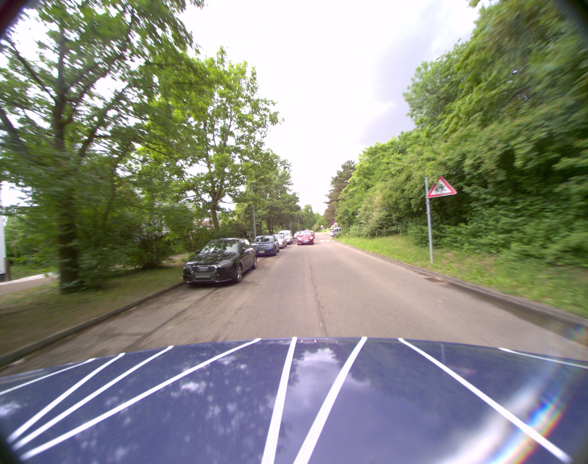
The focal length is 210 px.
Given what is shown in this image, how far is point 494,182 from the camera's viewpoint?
5.41 metres

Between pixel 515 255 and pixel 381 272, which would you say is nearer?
pixel 515 255

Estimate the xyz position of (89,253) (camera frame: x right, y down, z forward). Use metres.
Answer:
(-5.41, 0.51, 5.42)

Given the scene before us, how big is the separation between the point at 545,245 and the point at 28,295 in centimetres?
1379

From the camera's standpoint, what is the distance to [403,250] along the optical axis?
10820 millimetres

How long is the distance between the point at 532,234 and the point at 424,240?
450cm

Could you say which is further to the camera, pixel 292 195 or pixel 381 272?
pixel 292 195

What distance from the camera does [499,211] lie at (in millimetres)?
6136

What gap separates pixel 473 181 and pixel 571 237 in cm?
229

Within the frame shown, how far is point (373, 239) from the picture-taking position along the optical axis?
58.2ft

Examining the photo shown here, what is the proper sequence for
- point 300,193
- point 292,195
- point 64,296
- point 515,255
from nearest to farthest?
point 64,296
point 515,255
point 292,195
point 300,193

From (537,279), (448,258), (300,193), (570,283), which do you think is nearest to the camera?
(570,283)

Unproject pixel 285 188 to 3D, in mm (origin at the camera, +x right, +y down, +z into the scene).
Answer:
(-1583, -7354, 33137)

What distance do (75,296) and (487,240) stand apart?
11.6m

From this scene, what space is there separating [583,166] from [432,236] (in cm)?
535

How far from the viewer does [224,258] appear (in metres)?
6.52

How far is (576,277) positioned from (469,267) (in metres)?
2.13

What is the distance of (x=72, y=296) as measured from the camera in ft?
16.4

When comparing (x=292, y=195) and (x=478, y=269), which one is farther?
(x=292, y=195)

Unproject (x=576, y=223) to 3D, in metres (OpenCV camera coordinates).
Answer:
(6.30, -0.25, 4.62)

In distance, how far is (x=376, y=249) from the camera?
12650 millimetres

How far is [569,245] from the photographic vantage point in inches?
164

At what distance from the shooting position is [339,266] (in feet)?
31.7
